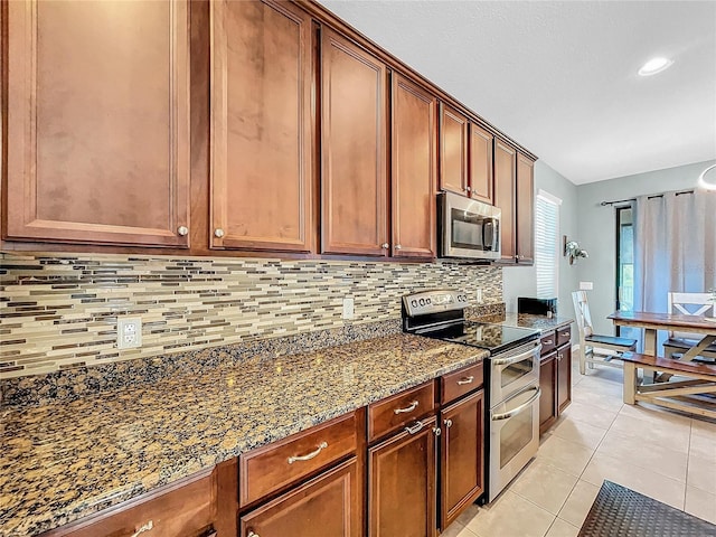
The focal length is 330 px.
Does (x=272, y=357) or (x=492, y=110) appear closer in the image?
(x=272, y=357)

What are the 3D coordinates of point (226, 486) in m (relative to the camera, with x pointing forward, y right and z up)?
(0.84, -0.34, -0.56)

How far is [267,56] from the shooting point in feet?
4.06

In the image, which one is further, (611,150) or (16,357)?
(611,150)

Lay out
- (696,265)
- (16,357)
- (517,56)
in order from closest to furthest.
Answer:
1. (16,357)
2. (517,56)
3. (696,265)

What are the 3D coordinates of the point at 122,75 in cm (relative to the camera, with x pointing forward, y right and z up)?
(94, -68, 55)

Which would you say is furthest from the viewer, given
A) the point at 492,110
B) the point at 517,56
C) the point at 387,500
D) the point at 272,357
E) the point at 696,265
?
the point at 696,265

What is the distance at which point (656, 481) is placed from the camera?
2053mm

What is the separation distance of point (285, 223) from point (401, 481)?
113cm

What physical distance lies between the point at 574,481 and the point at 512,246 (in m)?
1.70

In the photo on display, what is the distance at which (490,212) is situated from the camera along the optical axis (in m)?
2.33

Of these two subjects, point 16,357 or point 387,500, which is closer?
point 16,357

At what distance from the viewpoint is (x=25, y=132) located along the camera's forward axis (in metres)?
0.80

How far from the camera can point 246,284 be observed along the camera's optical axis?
150 cm

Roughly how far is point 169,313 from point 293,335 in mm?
578

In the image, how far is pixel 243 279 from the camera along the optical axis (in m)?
1.49

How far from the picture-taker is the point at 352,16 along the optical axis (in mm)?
1514

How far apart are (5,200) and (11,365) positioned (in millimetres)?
553

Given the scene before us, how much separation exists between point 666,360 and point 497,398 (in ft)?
8.19

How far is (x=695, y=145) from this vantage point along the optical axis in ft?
11.1

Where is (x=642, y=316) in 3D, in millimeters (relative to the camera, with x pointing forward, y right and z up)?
(3381, 2961, -494)

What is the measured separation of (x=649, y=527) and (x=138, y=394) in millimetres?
2496

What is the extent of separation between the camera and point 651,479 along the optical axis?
6.80 feet
